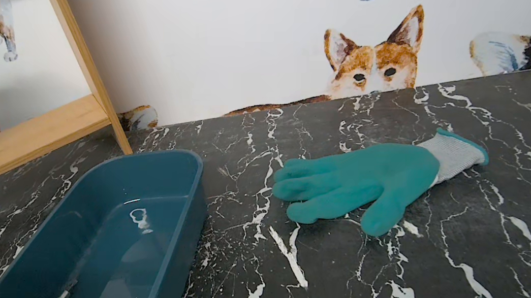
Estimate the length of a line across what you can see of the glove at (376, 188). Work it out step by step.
Physical size ~ 18.7 cm
Endpoints: (288, 207), (460, 171)
Size in the image = sqrt((460 - 288)**2 + (207 - 171)**2) = 176 px
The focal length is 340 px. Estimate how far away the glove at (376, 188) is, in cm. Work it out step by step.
Distance = focal length * physical size / size in the image = 340 * 18.7 / 176 = 36.1 cm
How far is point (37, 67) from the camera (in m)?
0.671
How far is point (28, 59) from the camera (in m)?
0.666
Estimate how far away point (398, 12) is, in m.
0.520
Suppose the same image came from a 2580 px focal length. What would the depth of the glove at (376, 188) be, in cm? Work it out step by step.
Distance = focal length * physical size / size in the image = 2580 * 18.7 / 176 = 274.1 cm
